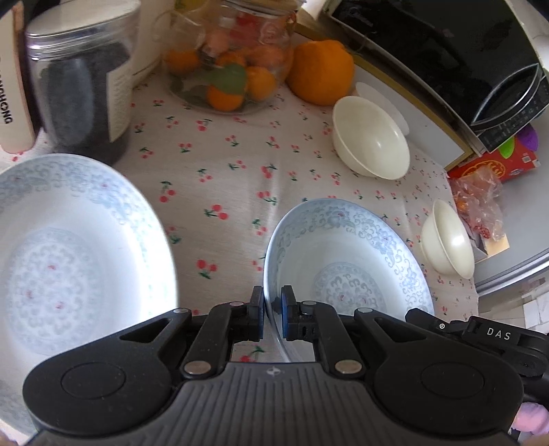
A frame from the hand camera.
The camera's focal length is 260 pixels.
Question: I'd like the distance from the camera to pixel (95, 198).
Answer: 13.5 centimeters

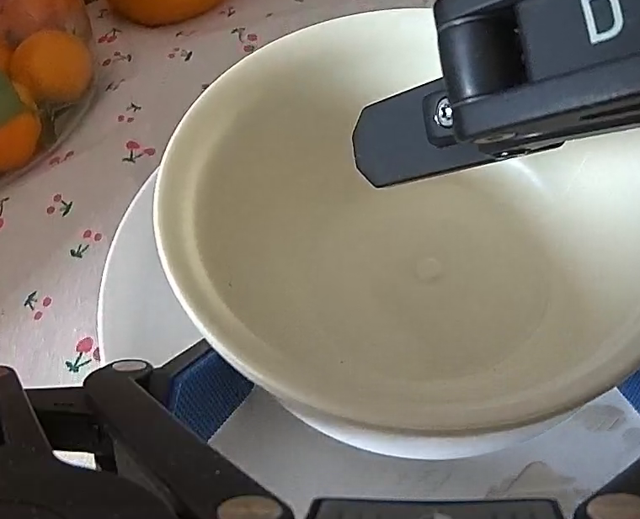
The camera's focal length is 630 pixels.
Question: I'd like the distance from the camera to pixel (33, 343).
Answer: 20.5 centimeters

